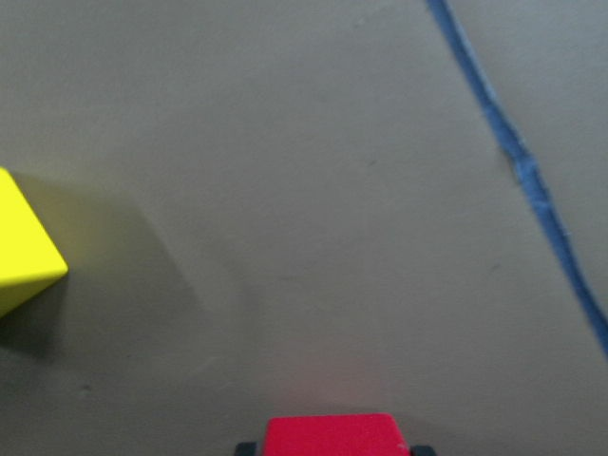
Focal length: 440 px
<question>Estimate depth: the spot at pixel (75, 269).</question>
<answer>Close to 174 mm.</answer>
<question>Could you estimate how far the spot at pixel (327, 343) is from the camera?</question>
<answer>The depth is 176 mm.</answer>
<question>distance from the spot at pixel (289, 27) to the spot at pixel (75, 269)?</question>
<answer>I get 128 mm.</answer>
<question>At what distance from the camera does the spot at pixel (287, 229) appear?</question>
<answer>Maybe 176 mm.</answer>
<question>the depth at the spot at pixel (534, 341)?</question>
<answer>Maybe 177 mm.</answer>
